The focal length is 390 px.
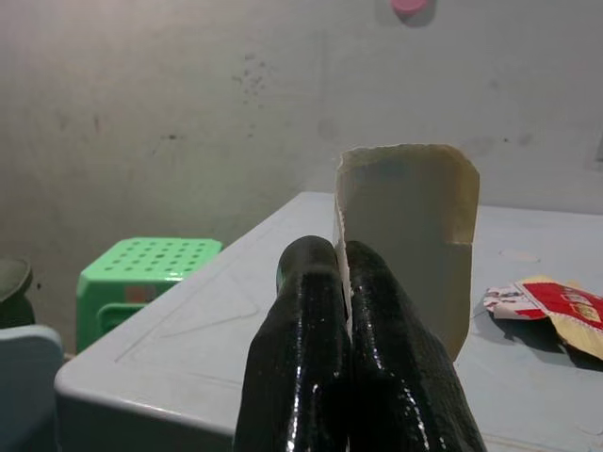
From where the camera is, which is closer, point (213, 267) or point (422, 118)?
point (213, 267)

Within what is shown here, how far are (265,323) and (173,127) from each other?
0.990 m

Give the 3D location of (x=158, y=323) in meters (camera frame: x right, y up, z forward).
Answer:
(-0.118, -0.078, 0.299)

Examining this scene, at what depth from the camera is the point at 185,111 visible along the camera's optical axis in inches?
37.38

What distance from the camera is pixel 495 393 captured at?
23.9 centimetres

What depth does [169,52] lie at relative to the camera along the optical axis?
0.923 m

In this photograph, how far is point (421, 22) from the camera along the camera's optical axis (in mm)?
851

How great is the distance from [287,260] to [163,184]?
98.6cm

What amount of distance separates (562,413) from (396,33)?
2.758 ft

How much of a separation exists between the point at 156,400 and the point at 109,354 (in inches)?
2.53

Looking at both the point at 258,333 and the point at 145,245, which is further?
the point at 145,245

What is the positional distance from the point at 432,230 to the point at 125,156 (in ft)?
3.410

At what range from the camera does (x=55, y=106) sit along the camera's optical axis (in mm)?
1003

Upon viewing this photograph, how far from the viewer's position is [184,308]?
328 millimetres

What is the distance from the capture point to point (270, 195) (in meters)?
0.961

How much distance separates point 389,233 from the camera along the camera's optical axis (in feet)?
0.402

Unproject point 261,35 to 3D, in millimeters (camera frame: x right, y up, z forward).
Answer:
(-108, 449, 888)

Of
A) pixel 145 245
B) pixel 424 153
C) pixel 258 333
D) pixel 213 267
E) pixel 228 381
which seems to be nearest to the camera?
pixel 258 333

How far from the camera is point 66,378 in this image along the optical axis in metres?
0.227

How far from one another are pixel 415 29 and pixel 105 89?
77.9cm

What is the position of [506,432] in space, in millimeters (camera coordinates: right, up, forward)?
(109, -113, 206)

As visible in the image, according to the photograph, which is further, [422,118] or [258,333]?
[422,118]

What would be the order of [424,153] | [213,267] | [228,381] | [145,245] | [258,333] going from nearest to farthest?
[258,333]
[424,153]
[228,381]
[213,267]
[145,245]
